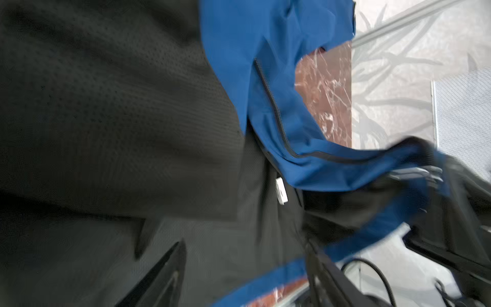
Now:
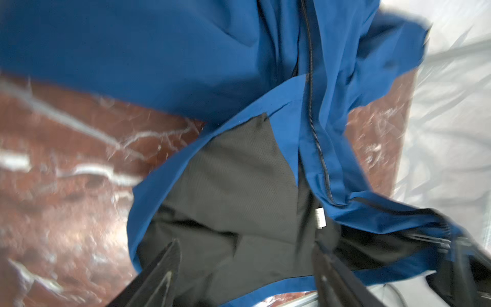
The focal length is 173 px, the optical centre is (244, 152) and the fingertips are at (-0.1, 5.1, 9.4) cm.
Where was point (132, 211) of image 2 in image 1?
out of view
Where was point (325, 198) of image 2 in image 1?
[280, 153]
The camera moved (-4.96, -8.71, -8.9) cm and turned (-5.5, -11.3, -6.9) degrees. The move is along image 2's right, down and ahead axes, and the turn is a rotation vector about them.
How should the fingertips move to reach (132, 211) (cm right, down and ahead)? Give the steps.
Same point in image 1: out of view, so can't triangulate
Estimated depth: about 17.3 cm
Right of the camera: about -11.2 cm
Down from the camera: about 5.5 cm
Offset = (right, down, depth) - fingertips = (-11.2, 5.5, 17.3) - (-0.1, 5.1, 9.4) = (-11.1, 0.4, 7.9) cm
Between the fingers? no
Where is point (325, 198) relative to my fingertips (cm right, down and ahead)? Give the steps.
Same point in image 1: (280, 153)
Lens distortion: small
Corrected for the turn = (280, 153) rotated by (5.5, 11.3, 6.9) degrees = (318, 143)
Parallax in y = 143 - 198 = -55 px
Pixels from centre = 143 - 152 = -9 px
Depth = (focal length * move down - pixels from centre * move ahead) / parallax = (173 * (-8.71) - (-9) * (-8.9)) / (-55) = (-1506.83 - 80.1) / (-55) = -1586.93 / (-55) = 28.9 cm
Right of the camera: about 13.5 cm
Down from the camera: about 7.2 cm
Offset = (right, down, depth) - fingertips = (13.5, 7.2, 28.9) - (-0.1, 5.1, 9.4) = (13.6, 2.1, 19.5) cm
Between the fingers? no
